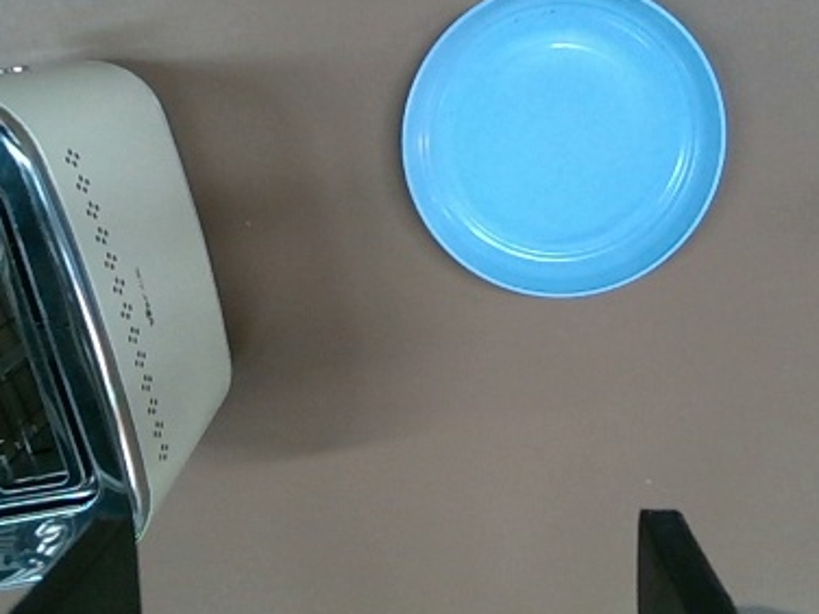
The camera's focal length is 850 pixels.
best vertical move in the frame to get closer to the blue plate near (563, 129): up
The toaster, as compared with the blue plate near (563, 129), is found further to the left in the image.
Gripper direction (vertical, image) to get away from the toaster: down.
